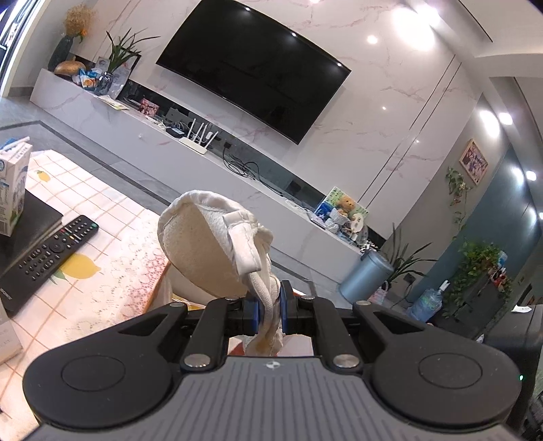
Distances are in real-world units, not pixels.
straight-line distance the spot at pixel [342, 108] to the spot at pixel [127, 168]: 5.1 feet
the spot at pixel [127, 168] z-depth: 4.7 feet
depth reading for the spot at pixel [244, 46]: 4.5 feet
the spot at pixel [177, 42] camera distance: 4.4 feet
dist the spot at pixel [144, 139] to the spot at pixel [437, 308]: 10.2 feet
